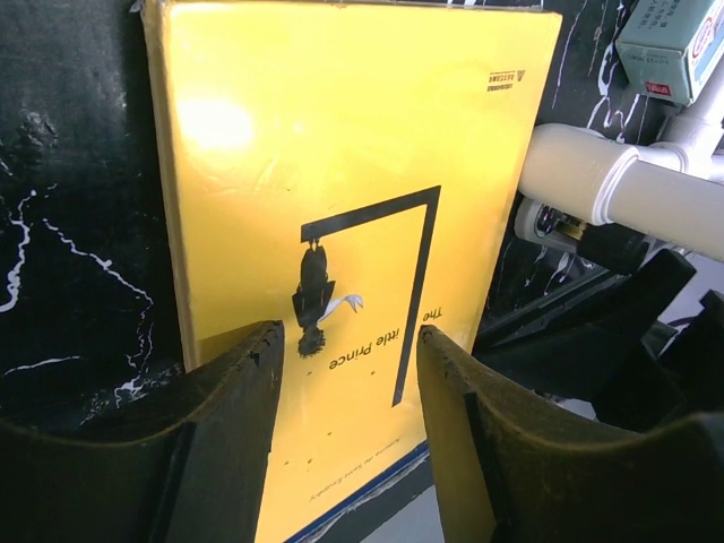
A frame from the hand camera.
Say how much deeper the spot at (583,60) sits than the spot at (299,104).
approx. 11.0 centimeters
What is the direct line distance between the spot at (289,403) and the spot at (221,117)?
approx. 10.2 centimeters
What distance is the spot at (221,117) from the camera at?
approx. 11.0 centimeters
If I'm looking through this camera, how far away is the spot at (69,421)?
approx. 13.2 centimeters
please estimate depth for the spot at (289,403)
approx. 17.1 centimeters
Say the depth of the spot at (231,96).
approx. 10.9 centimeters
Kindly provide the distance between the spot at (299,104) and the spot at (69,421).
approx. 10.6 centimeters
